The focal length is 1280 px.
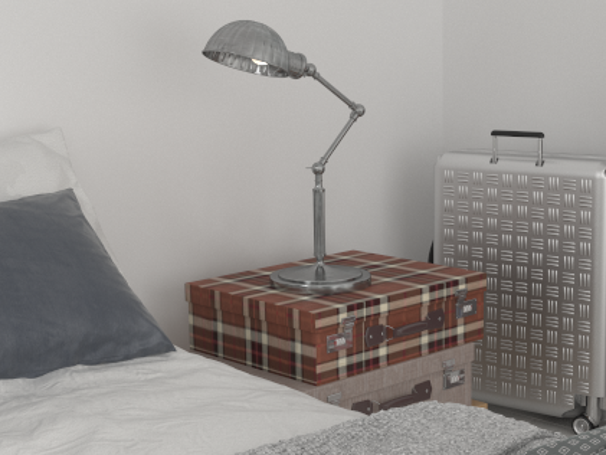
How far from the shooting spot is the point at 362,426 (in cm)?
216

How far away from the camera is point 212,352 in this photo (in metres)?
3.40

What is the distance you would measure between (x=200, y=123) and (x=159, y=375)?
121cm

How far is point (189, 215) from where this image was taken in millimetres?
3682

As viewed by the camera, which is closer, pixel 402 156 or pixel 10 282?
pixel 10 282

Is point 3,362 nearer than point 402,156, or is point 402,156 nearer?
point 3,362

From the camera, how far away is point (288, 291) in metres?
3.30

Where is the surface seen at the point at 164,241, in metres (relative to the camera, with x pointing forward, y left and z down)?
(3.63, 0.39, 0.04)

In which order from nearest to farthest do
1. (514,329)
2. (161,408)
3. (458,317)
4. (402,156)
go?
(161,408) < (458,317) < (514,329) < (402,156)

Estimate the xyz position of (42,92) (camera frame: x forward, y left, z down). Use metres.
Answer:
(3.30, 0.68, -0.35)

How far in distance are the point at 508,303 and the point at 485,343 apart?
0.16 m

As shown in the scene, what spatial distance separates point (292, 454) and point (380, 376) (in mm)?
1210

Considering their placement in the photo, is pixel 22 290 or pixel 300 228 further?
pixel 300 228

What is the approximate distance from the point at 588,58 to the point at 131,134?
1.43 metres

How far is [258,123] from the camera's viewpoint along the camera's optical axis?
3.82m

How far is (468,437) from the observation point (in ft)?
6.98

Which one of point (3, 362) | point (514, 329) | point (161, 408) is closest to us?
point (161, 408)

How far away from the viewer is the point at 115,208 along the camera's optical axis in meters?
3.50

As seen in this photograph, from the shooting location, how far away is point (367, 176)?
13.7 ft

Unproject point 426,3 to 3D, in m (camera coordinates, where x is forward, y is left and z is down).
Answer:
(4.27, -0.41, -0.75)

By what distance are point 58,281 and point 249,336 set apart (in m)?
0.75

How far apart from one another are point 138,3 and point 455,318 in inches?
47.8

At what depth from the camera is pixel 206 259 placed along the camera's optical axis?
3.74 meters
